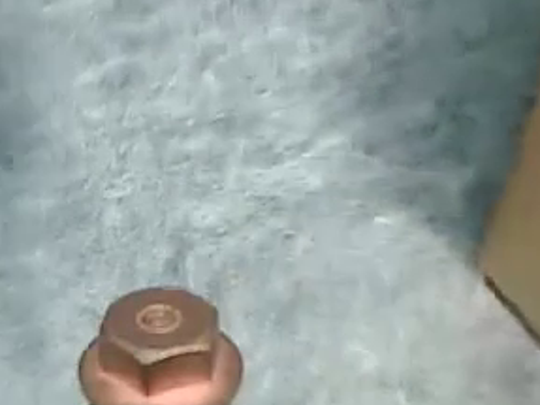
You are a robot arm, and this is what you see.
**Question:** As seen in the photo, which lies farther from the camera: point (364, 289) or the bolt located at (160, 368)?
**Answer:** Point (364, 289).

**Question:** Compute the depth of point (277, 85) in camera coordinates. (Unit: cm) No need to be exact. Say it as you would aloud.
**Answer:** Sixteen centimetres.

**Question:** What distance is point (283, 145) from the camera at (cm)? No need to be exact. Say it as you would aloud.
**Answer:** Seventeen centimetres.

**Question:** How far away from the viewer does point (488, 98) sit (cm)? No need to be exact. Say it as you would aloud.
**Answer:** Seventeen centimetres.

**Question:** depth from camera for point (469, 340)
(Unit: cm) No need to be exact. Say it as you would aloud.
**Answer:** Eighteen centimetres.

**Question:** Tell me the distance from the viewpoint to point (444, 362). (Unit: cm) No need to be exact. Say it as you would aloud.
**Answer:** Eighteen centimetres.

